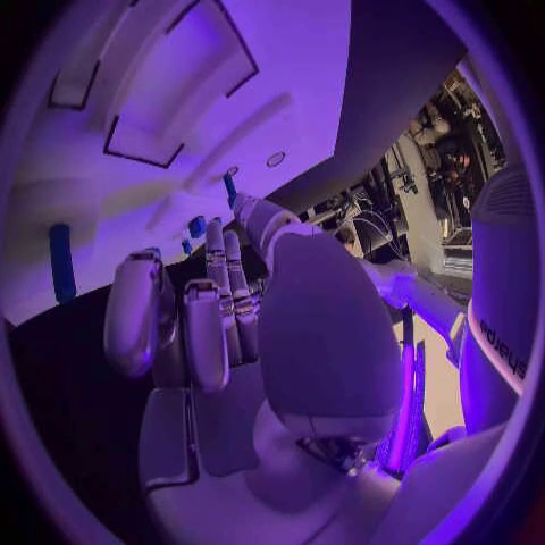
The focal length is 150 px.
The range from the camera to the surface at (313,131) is 13.3 centimetres.
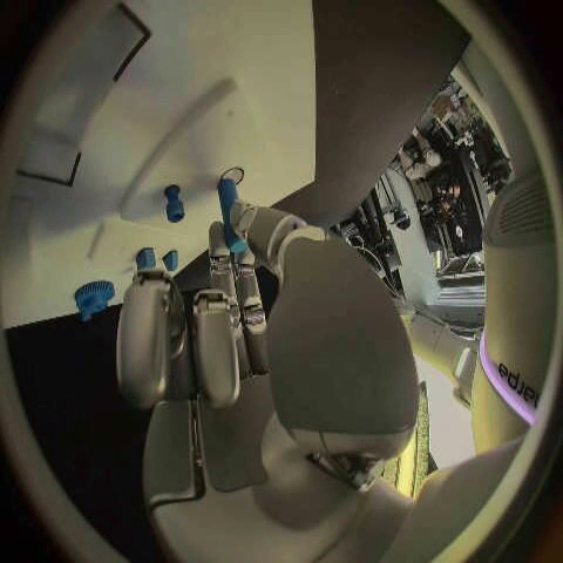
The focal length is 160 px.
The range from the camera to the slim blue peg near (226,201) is 12.6 centimetres.
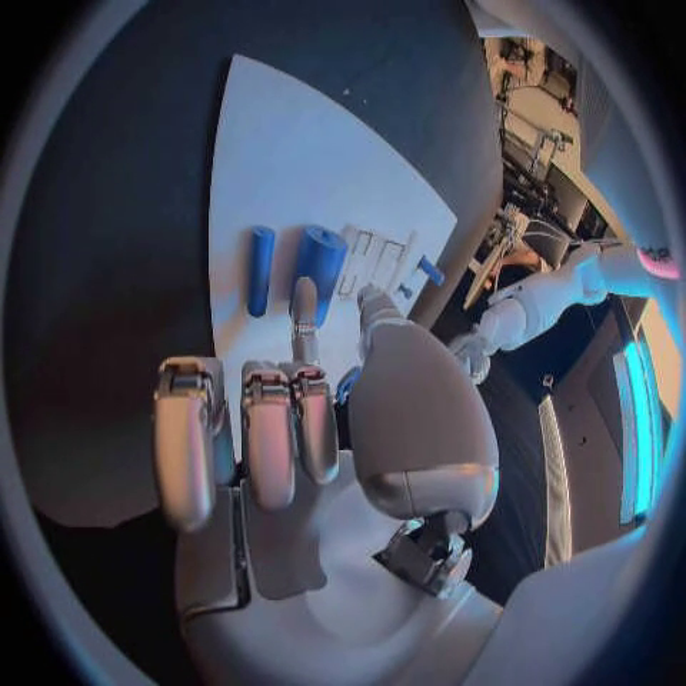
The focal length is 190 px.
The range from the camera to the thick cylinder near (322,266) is 12.4 centimetres.
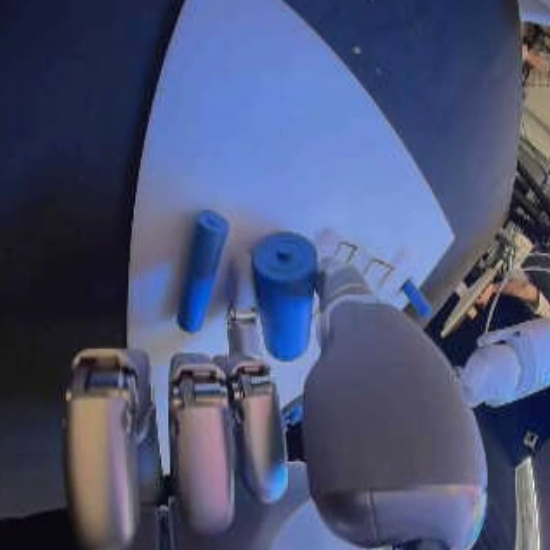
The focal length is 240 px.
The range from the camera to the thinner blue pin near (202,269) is 9.7 centimetres.
